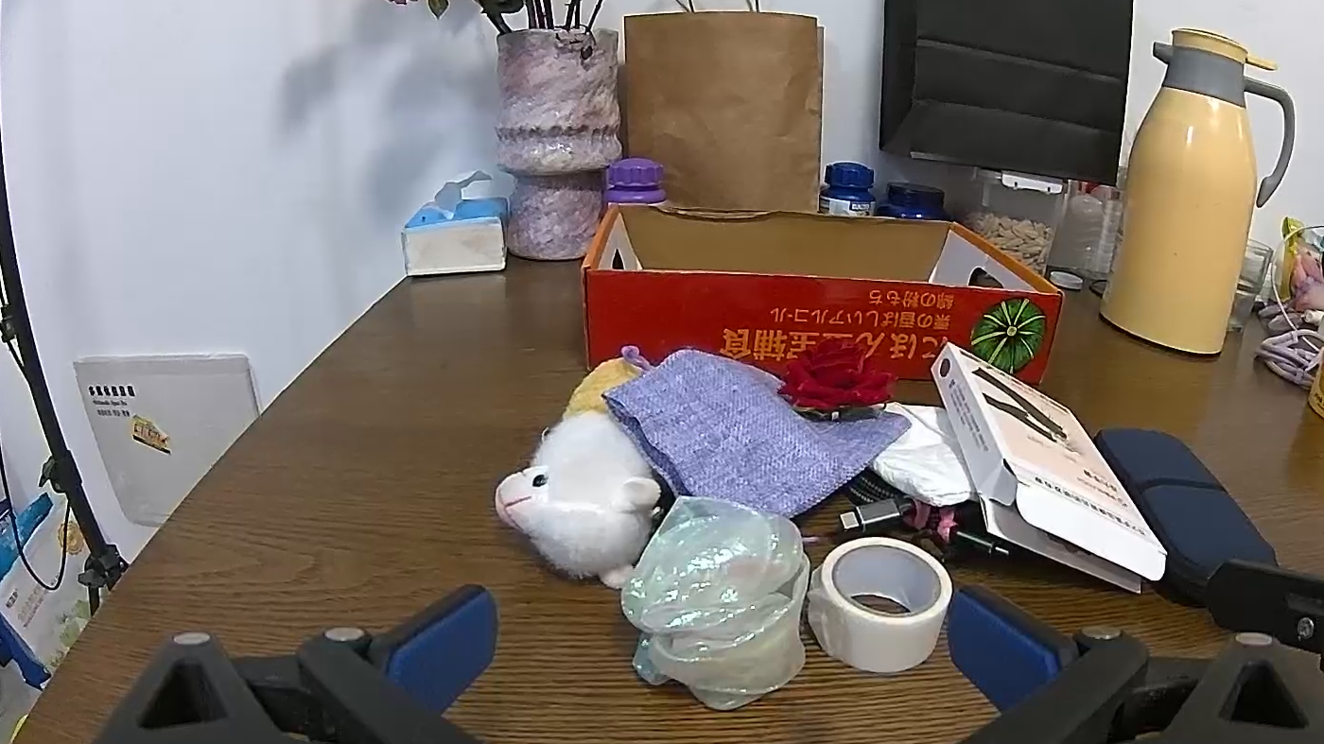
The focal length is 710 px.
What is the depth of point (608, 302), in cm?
42.5
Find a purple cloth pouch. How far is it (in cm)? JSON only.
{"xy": [709, 420], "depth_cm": 29.5}
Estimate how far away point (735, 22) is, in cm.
62.8
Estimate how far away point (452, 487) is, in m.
0.330
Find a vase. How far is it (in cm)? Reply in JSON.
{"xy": [557, 78], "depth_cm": 59.6}
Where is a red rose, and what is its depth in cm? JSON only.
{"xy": [830, 377], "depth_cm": 34.3}
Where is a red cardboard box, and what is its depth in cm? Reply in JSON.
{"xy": [752, 287], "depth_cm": 42.5}
